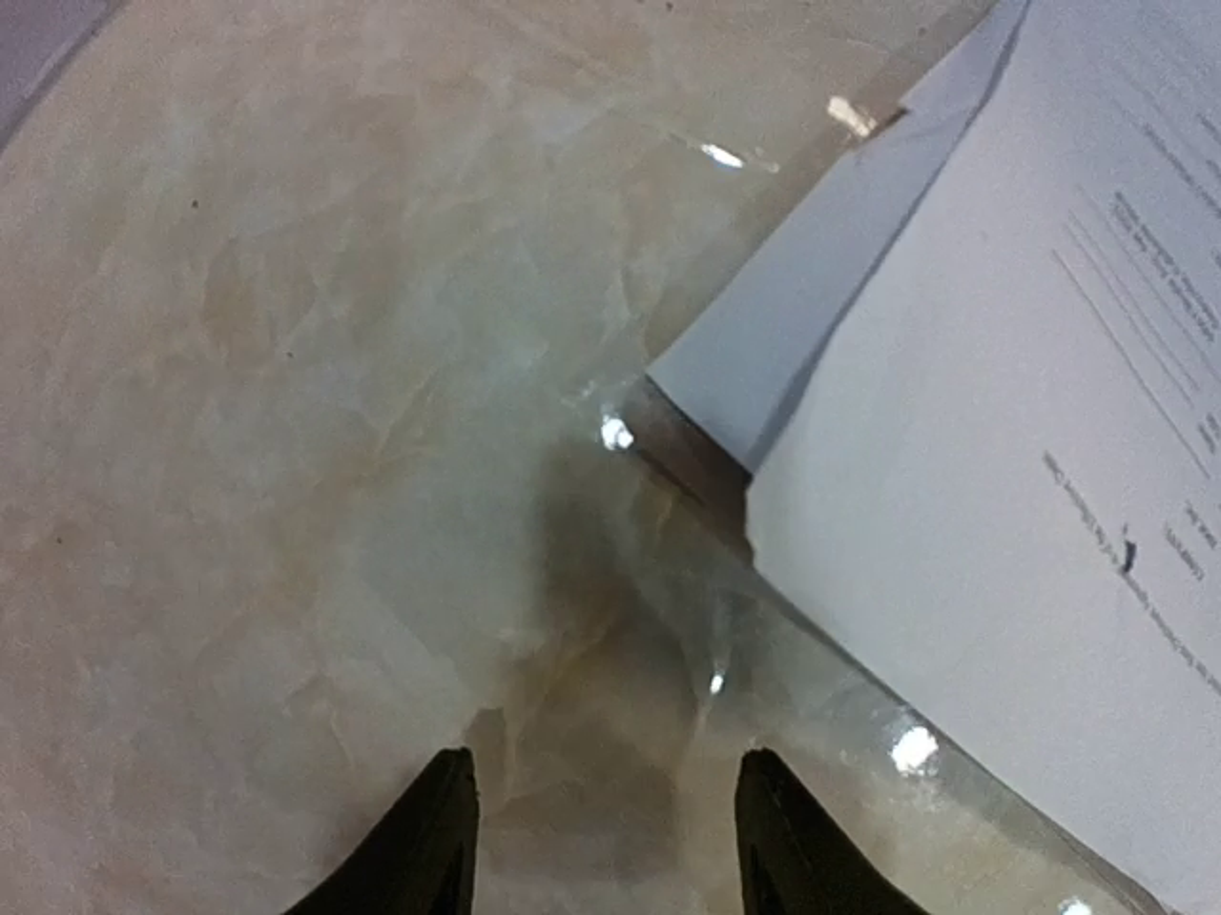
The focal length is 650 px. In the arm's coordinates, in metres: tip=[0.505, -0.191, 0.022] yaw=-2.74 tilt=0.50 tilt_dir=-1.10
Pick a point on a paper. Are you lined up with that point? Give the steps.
Paper: pixel (985, 494)
Spot straight below the gripper: (612, 734)
Offset right in the picture ~ 0.073 m
Offset up in the picture ~ 0.045 m
Picture right, in the arm's axes = (cos(yaw), sin(yaw)) = (cos(-2.74), sin(-2.74)) = (-0.920, -0.391)
Picture up, in the arm's axes = (-sin(yaw), cos(yaw)) = (0.391, -0.920)
Move = offset right * picture right + offset up * picture up = 0.073 * (-0.920, -0.391) + 0.045 * (0.391, -0.920) = (-0.050, -0.070) m
Goal = tip + move = (0.505, -0.191) + (-0.050, -0.070) = (0.455, -0.261) m
Distance to move = sqrt((-0.050)**2 + (-0.070)**2) = 0.086 m
Lined up (within 0.02 m)? 0.086 >= 0.02, so no
